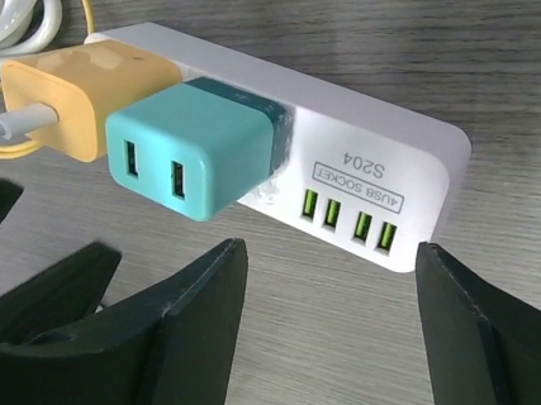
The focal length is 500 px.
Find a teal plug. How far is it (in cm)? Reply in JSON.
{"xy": [202, 141], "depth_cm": 13.8}
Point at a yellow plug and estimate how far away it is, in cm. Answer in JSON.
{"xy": [86, 82], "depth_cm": 15.3}
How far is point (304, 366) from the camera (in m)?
0.270
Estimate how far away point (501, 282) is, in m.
0.197
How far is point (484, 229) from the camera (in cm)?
19.1
